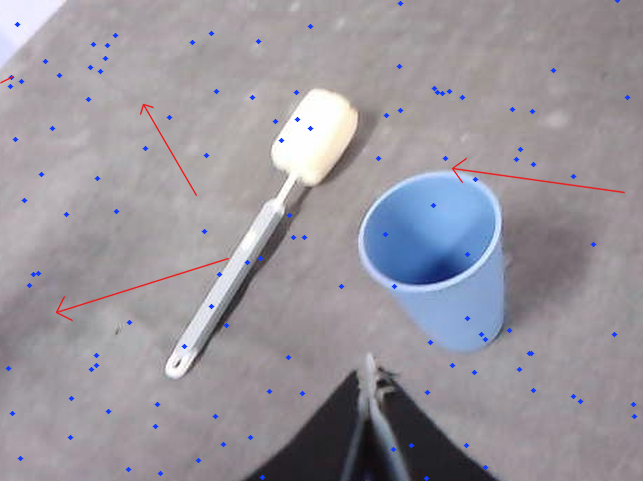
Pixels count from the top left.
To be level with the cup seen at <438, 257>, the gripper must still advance 288 mm.
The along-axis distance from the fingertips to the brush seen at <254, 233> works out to 385 mm.
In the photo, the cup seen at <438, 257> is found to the right of the gripper.
